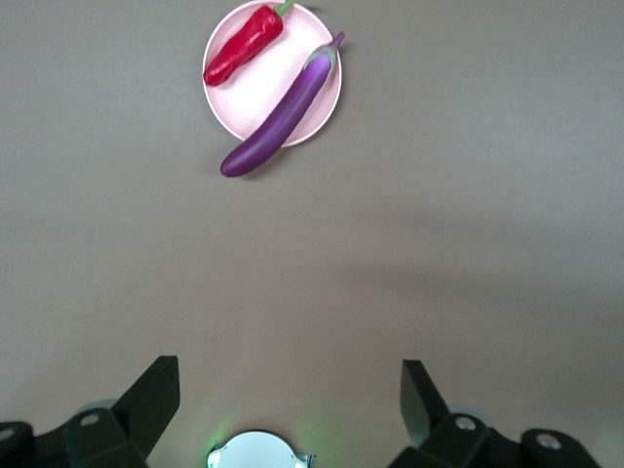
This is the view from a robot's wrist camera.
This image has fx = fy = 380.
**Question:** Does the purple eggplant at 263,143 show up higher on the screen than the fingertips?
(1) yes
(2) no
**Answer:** 1

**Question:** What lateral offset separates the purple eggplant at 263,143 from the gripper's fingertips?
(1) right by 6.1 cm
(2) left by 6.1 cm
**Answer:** 2

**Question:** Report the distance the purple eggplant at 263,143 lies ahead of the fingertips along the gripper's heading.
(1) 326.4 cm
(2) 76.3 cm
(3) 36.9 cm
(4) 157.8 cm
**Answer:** 3

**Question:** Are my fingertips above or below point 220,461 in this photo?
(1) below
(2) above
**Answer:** 2

